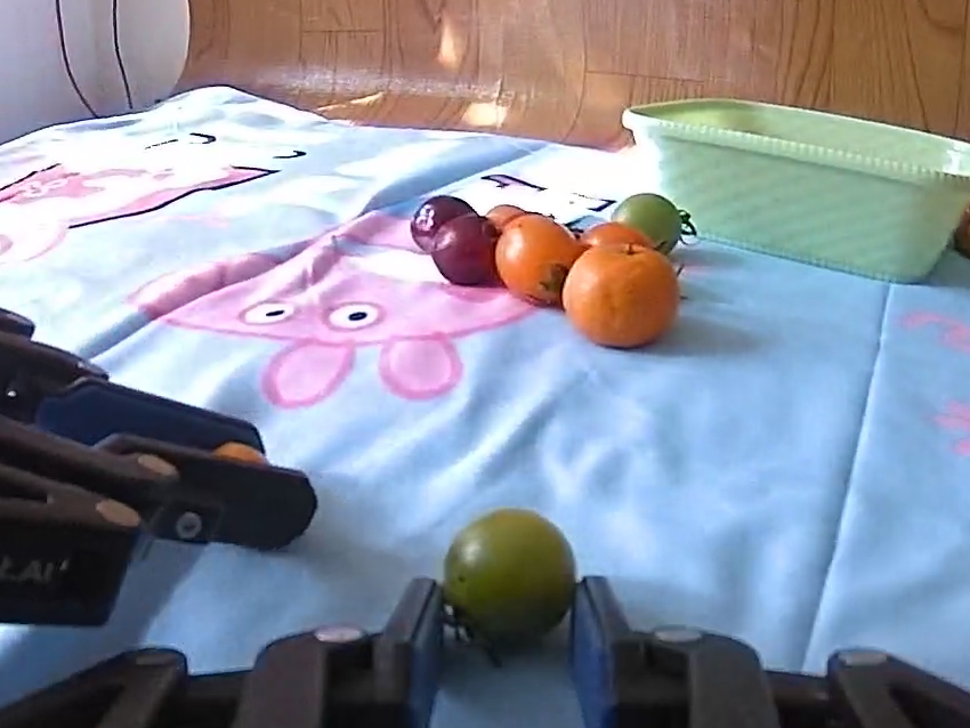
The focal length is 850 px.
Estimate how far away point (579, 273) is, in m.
0.276
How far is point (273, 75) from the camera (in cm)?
71.9
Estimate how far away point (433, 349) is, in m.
0.273
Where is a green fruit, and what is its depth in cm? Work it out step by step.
Position in the image: (509, 588)
Edge pixels: (478, 516), (539, 639)
Apparent size = √((539 − 478)² + (639 − 516)²) = 137 px
Physical size ≈ 2.4 cm
Depth = focal length × physical size ÷ apparent size = 850 × 2.4 ÷ 137 = 14.9 cm
